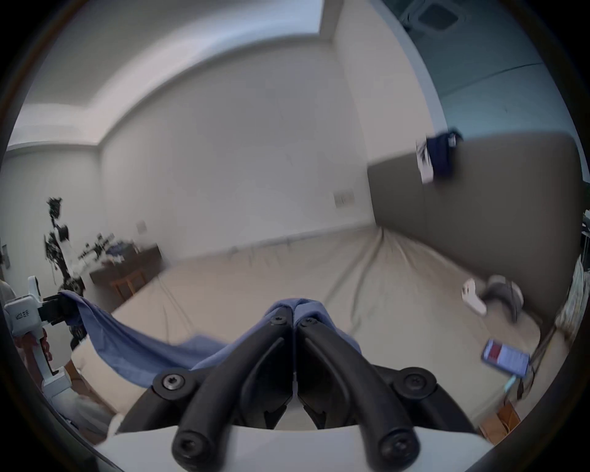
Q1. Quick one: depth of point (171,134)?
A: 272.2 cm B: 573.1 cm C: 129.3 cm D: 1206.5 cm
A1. C

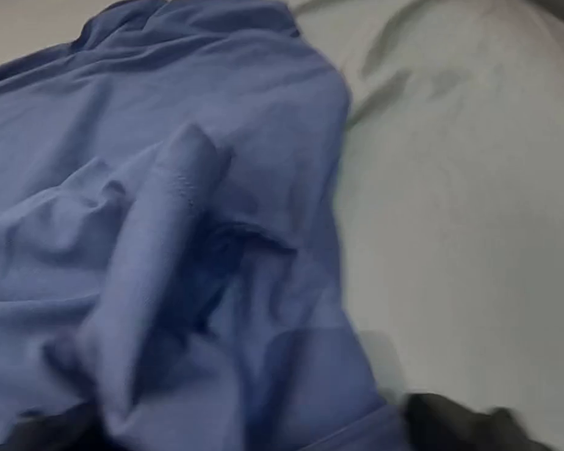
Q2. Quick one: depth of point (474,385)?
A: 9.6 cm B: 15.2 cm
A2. A

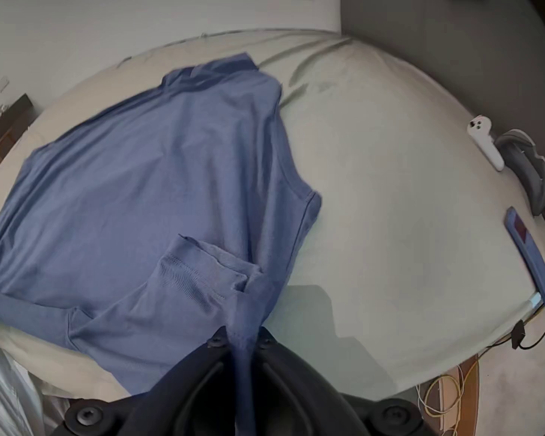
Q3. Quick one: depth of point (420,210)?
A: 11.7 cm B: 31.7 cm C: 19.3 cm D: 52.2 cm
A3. C

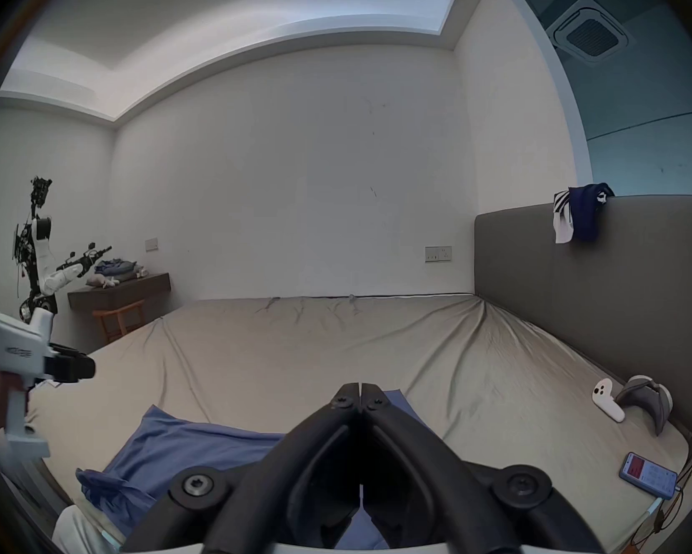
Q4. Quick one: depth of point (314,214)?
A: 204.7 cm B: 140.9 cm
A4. B

